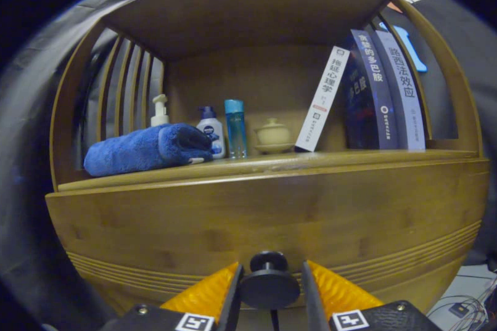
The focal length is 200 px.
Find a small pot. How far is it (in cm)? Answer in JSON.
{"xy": [275, 132], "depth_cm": 37.5}
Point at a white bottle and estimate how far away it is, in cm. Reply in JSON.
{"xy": [209, 125], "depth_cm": 41.0}
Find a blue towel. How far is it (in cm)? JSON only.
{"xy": [160, 147], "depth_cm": 20.3}
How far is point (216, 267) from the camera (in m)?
0.140
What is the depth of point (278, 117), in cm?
47.7
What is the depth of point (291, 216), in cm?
13.4
